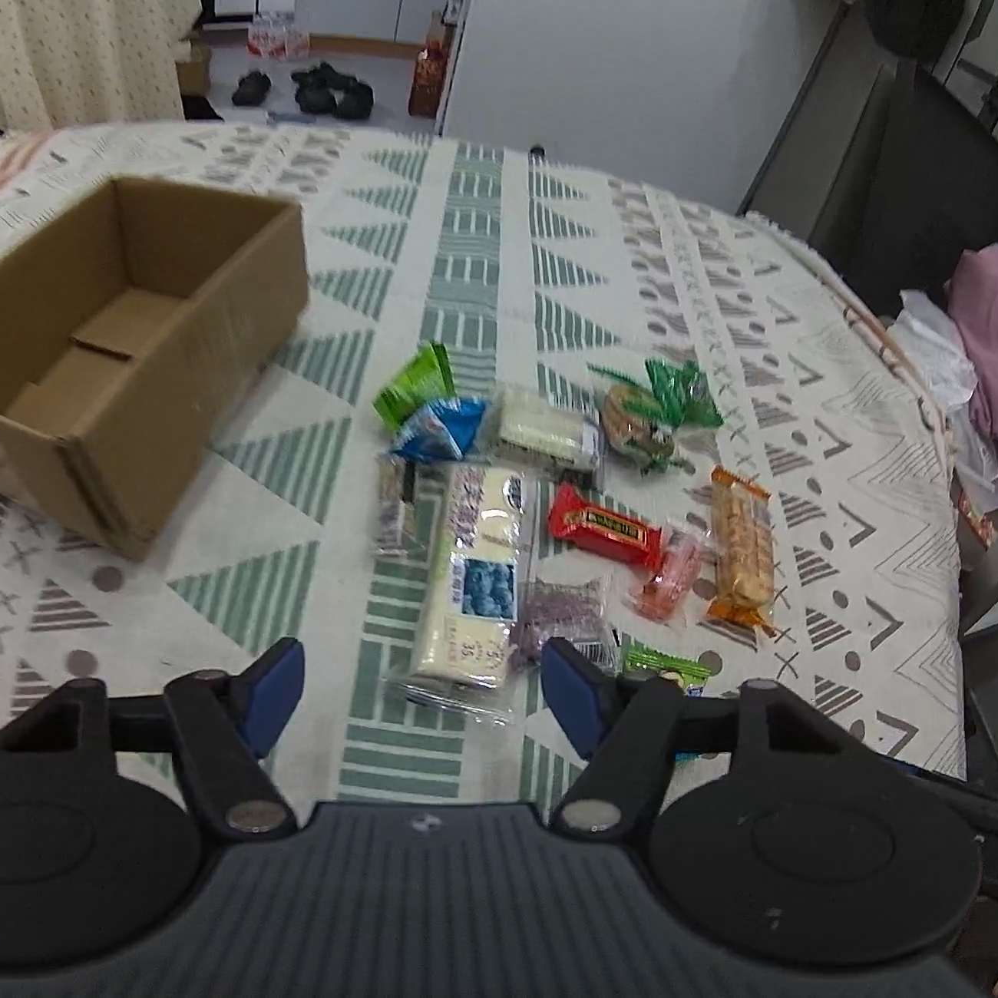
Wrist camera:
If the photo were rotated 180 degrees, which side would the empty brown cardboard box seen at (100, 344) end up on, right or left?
right

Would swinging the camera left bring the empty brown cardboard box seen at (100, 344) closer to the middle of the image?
yes

